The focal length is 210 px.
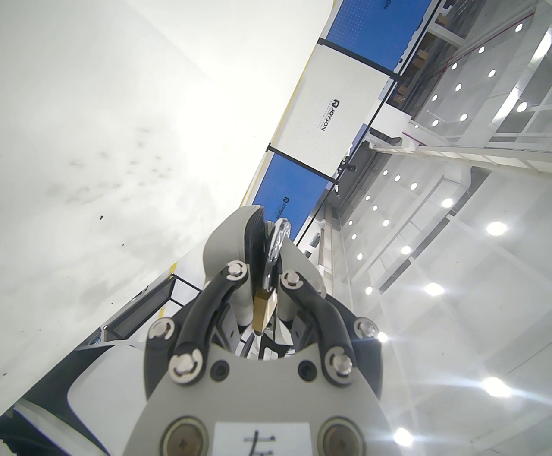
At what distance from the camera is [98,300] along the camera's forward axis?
0.847 ft

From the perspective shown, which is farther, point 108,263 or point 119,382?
point 119,382

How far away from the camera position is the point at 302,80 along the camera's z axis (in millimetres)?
2775

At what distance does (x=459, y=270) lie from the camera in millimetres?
5871

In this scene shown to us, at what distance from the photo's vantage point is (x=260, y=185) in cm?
350.4

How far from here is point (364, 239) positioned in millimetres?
9542

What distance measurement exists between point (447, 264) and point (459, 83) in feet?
22.81

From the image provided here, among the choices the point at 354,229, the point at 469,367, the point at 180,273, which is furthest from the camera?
the point at 354,229

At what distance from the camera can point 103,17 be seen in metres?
0.10

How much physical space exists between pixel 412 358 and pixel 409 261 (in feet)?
10.55

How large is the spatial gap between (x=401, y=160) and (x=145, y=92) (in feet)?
37.70

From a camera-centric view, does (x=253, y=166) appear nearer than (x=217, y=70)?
No

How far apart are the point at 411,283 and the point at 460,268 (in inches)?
59.93

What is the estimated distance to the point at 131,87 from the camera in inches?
5.69

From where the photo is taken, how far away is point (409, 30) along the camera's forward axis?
7.059 ft

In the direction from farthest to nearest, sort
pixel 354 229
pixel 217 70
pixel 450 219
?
pixel 354 229 > pixel 450 219 > pixel 217 70

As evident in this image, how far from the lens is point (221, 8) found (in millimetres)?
174

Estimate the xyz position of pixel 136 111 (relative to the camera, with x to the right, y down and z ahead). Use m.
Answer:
(-0.106, -0.094, 0.159)

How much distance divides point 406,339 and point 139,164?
8.52 metres

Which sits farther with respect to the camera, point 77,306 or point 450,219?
point 450,219

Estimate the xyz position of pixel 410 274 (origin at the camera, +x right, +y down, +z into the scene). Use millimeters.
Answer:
(4996, 1632, 7120)

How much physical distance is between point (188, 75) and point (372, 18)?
3372 mm

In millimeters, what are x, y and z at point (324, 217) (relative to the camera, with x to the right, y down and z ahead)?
(3036, -580, 11156)
